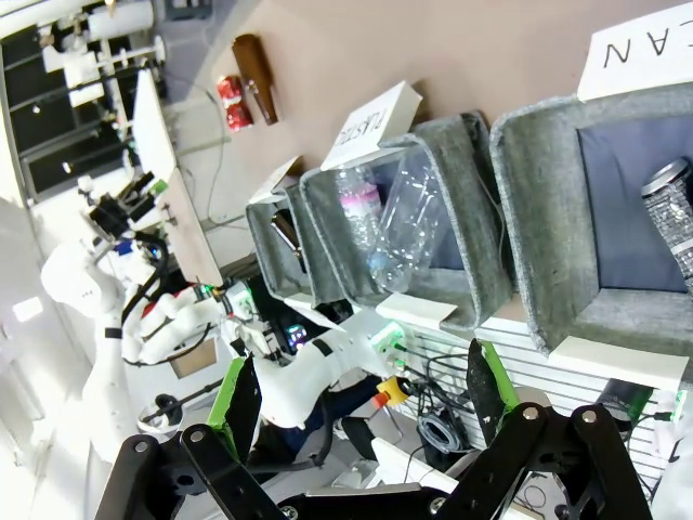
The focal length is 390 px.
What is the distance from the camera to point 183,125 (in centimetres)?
204.3

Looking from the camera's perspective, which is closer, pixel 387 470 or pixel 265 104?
pixel 265 104

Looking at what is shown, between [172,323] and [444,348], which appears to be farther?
[172,323]

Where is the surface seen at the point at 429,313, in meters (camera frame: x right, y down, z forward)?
(0.103, 0.058, 0.479)

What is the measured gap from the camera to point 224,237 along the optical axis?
7.668 feet

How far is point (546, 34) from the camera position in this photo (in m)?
0.29

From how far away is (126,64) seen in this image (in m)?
4.06

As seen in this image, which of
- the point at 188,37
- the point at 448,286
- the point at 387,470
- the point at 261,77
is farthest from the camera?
the point at 188,37

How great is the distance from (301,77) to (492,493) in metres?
0.68

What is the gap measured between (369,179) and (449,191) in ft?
0.71

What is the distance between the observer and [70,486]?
2.20 meters

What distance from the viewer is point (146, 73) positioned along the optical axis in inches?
65.41

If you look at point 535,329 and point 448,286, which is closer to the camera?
point 535,329

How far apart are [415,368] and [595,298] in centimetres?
64.9

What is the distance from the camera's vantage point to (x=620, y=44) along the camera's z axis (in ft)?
0.66

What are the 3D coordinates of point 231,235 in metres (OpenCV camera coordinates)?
(-0.701, -0.191, 2.357)

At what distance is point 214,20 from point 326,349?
9.841ft

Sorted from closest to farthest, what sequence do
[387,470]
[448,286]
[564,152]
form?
1. [564,152]
2. [448,286]
3. [387,470]

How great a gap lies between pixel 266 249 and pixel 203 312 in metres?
1.22

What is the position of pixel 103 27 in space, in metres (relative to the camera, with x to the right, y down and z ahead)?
(-2.736, -2.702, 3.267)

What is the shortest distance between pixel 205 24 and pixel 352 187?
3.30 metres

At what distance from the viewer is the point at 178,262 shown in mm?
2451

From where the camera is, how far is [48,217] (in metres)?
4.53
